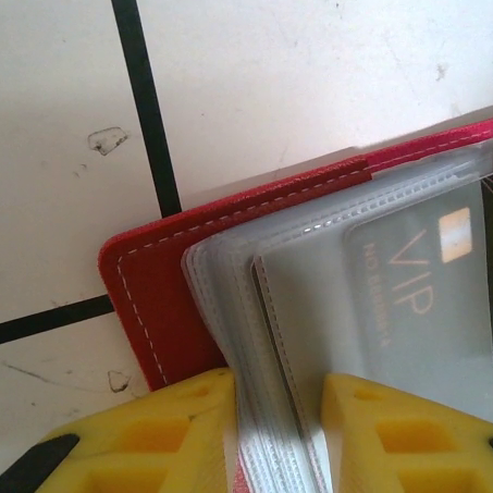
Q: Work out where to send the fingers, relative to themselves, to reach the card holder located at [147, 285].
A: The fingertips need to go 1.0 inches to the left, 1.1 inches up and 0.0 inches back.
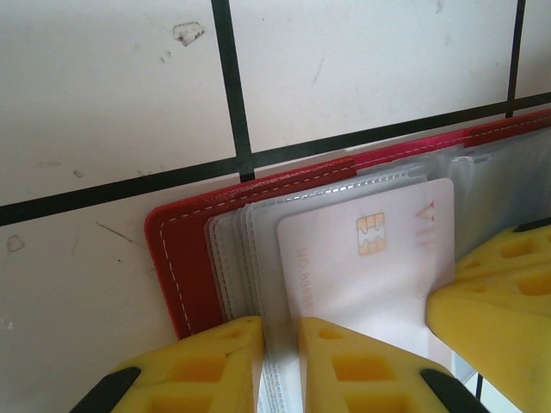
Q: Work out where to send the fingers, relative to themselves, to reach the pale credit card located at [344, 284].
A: The fingertips need to go 0.7 inches to the right, 0.4 inches up and 0.3 inches forward.
